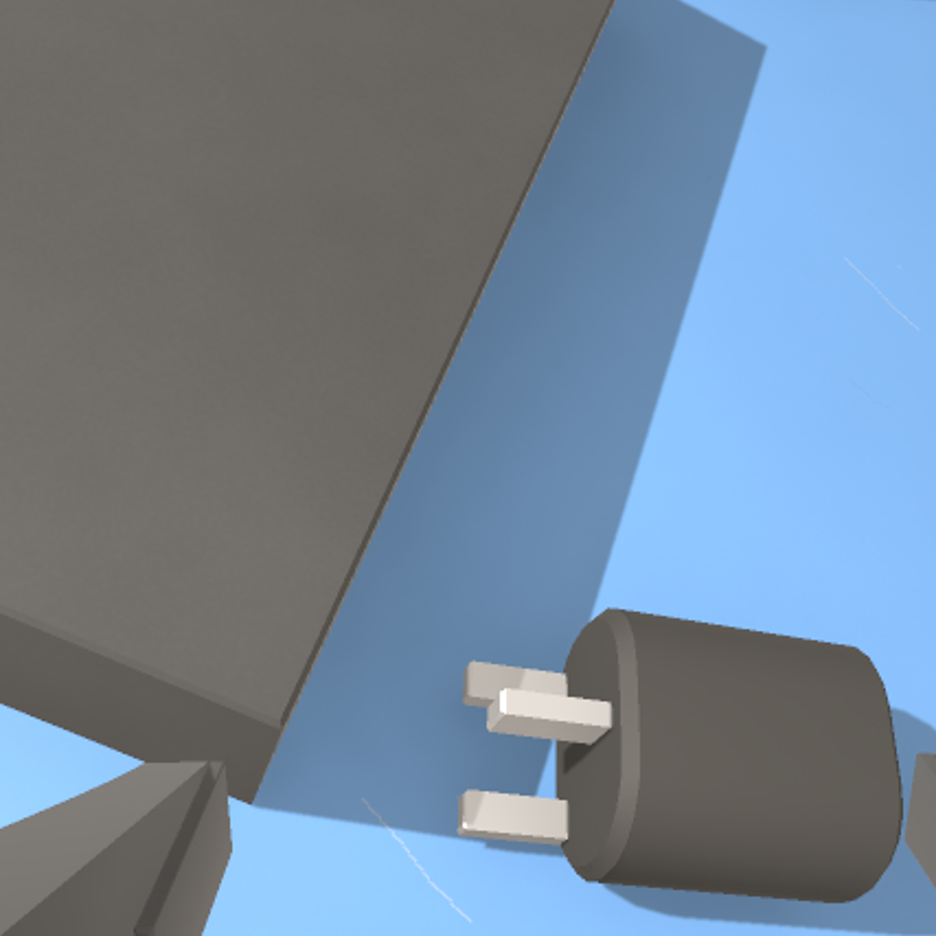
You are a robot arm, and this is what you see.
**Based on the hand-eye camera, up or down to aim at the box seen at (112, 321)?**
up

**You're looking through the wrist camera. How would you move to aim straight at pixel (454, 485)?**
left by 1.4 cm; up by 0.8 cm

**What is the depth gap between the gripper fingertips and the plug seen at (702, 759), along the approach direction only?**
4.2 cm

**my fingertips and pixel (691, 783), less than 10 cm apart?**
yes

**Still short of the box seen at (112, 321) after the jaws advance 3 cm straight ahead?**
yes

**What forward advance puts the fingertips level with pixel (454, 485)?**
10.2 cm

